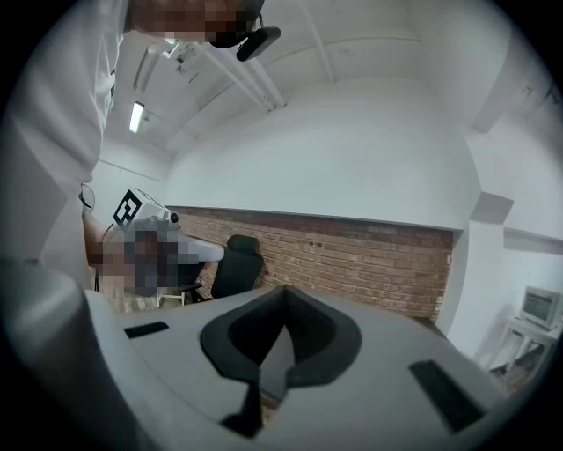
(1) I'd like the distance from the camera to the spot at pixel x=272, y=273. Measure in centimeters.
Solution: approx. 121.8 cm
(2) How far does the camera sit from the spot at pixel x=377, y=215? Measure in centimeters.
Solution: approx. 77.3 cm
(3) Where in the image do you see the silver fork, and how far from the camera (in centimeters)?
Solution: No silver fork in view, so I can't say.
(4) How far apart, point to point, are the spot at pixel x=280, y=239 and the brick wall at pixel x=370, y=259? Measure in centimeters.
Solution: approx. 78.4 cm
